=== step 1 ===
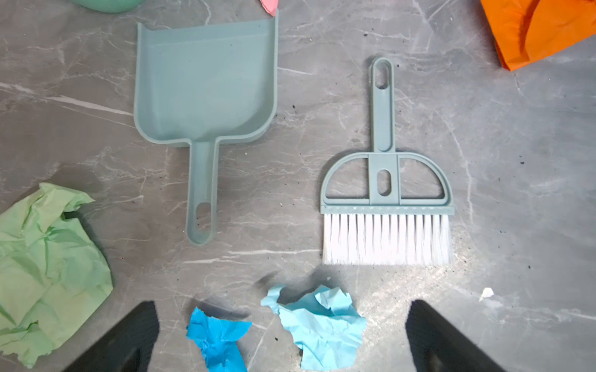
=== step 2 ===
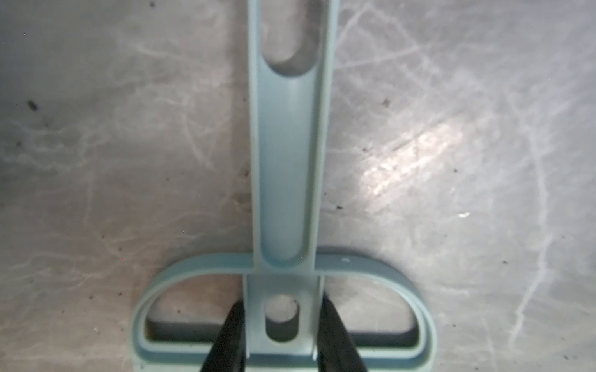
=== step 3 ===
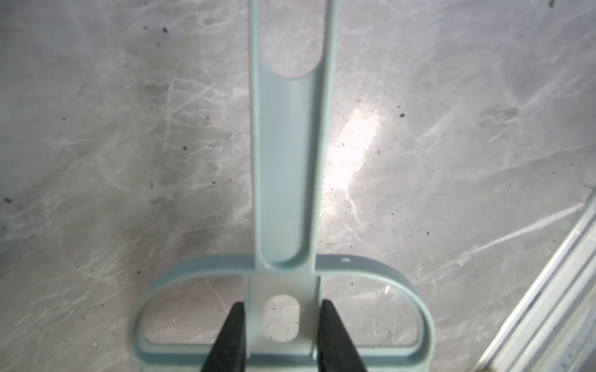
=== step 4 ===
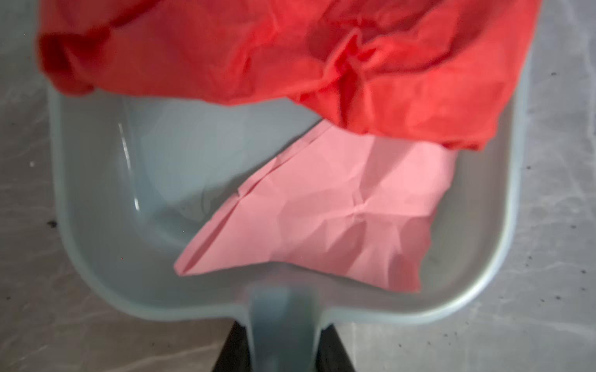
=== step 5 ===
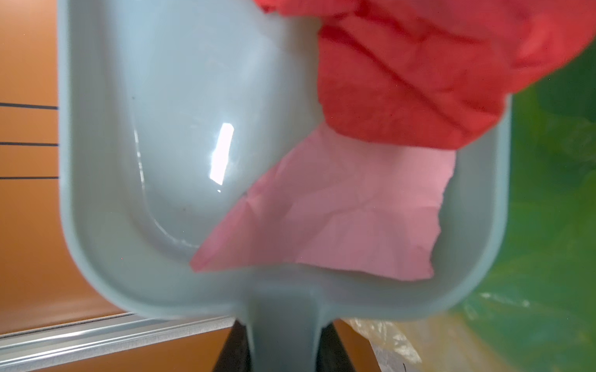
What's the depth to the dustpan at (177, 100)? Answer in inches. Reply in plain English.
Approximately 3.5 inches.
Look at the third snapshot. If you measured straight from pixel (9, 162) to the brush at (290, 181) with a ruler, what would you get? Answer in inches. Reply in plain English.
Around 5.0 inches, point to point.
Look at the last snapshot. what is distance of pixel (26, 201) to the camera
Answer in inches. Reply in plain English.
Looks like 10.4 inches.
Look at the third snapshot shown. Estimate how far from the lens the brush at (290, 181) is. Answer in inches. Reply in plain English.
Its depth is about 2.9 inches.
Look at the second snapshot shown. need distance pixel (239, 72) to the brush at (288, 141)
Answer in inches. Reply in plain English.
approx 0.8 inches
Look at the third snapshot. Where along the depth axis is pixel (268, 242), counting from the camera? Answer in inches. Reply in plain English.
Roughly 3.1 inches from the viewpoint.
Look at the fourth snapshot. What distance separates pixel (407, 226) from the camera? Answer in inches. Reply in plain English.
Estimated at 3.4 inches.
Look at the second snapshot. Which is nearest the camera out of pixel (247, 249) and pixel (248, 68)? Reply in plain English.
Looks like pixel (248, 68).
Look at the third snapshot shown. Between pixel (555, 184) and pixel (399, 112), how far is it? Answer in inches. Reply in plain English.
That's roughly 5.8 inches.
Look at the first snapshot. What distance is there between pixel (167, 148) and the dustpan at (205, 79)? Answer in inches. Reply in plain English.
It comes to 2.7 inches.
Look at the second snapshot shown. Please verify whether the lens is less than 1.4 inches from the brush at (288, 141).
no
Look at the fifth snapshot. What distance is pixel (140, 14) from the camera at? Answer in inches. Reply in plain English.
About 3.2 inches from the camera.
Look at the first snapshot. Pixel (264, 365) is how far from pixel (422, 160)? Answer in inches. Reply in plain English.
~8.2 inches
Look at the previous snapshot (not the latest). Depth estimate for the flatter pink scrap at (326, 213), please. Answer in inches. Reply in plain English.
Its depth is about 3.4 inches.
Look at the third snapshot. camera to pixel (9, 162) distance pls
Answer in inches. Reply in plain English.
The camera is 4.2 inches from pixel (9, 162).
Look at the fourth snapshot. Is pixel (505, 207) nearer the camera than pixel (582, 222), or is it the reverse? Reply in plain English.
Pixel (505, 207) is the nearer one.
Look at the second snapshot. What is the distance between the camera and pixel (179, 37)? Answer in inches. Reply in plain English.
I'd estimate 2.3 inches.
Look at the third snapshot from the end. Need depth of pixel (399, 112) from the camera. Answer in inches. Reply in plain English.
Roughly 6.0 inches.
